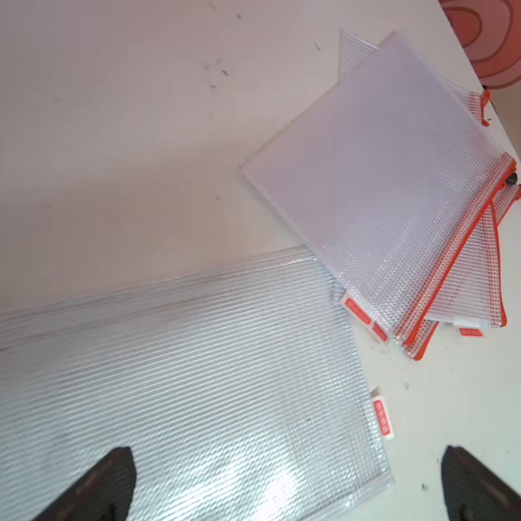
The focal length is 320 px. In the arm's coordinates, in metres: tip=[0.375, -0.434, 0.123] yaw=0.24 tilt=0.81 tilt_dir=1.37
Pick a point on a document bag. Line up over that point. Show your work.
Document bag: pixel (147, 399)
Spot straight below the gripper: (206, 417)
Error right in the image ≈ -0.035 m
Error up in the image ≈ 0.012 m
Image right, in the arm's axes = (cos(yaw), sin(yaw)) = (cos(0.24), sin(0.24)) = (0.971, 0.238)
Image up, in the arm's axes = (-sin(yaw), cos(yaw)) = (-0.238, 0.971)
Move = error right × image right + error up × image up = -0.035 × (0.971, 0.238) + 0.012 × (-0.238, 0.971) = (-0.037, 0.003) m
New position = tip + move = (0.375, -0.434) + (-0.037, 0.003) = (0.338, -0.431) m
Length of the move = √((-0.037)² + 0.003²) = 0.037 m
Lined up already (within 0.02 m)? 0.037 ≥ 0.02, so no
